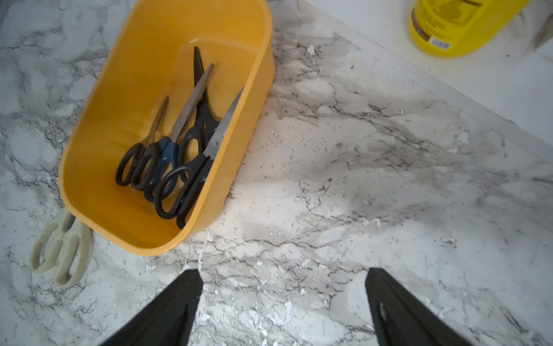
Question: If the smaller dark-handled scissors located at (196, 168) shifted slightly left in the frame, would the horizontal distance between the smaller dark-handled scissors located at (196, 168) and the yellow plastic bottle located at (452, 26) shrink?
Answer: no

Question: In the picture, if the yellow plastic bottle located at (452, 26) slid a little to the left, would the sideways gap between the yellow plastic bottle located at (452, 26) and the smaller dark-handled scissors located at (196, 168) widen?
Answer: no

